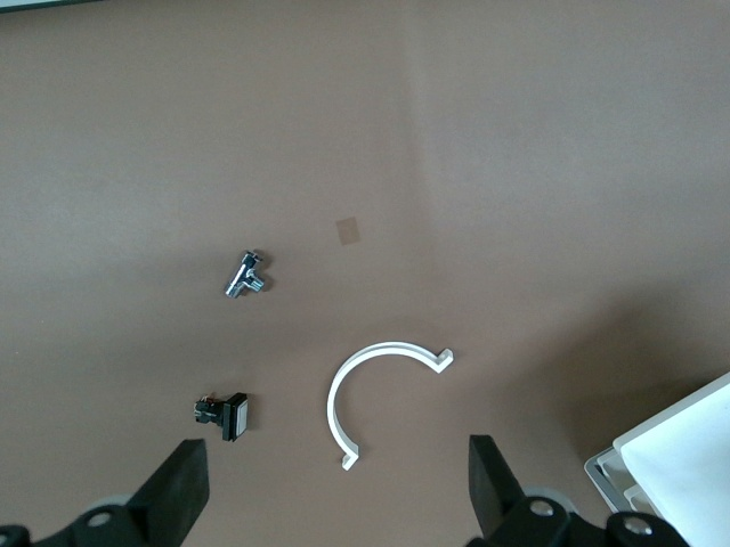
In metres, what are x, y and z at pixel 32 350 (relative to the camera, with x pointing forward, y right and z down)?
(0.549, -0.421, 0.090)

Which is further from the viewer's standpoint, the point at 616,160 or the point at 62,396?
the point at 62,396

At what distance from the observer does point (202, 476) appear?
0.474ft

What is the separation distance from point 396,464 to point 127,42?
597 millimetres

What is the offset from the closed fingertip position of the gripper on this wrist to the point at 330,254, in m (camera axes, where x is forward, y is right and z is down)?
(0.364, -0.035, -0.091)

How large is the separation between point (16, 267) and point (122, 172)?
0.18 metres

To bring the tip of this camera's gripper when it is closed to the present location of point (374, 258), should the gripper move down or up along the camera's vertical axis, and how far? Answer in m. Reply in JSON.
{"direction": "up", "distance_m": 0.087}

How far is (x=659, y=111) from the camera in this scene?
1.635 feet

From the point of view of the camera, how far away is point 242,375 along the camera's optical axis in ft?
1.82

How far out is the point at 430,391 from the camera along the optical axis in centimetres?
55.6

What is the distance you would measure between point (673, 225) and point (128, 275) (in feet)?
2.15

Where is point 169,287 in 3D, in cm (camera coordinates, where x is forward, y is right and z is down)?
(53.5, -24.2, 1.1)

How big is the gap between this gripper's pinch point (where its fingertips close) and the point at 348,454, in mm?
431

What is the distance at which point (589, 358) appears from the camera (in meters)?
0.55

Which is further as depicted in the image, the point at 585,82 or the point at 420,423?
the point at 420,423

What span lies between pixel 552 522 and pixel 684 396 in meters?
0.59

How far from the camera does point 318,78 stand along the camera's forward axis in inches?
19.46

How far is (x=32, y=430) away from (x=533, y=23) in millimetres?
785

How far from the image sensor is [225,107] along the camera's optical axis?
0.50 m

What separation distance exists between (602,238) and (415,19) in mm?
331

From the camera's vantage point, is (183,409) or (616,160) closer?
(616,160)

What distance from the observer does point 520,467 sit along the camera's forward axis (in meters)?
0.57

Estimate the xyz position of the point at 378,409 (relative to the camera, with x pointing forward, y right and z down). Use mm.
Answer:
(561, 12, 167)

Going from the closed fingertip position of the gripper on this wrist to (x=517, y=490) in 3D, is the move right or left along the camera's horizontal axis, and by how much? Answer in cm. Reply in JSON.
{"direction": "right", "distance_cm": 5.0}

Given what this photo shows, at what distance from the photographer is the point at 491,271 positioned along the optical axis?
1.740 ft
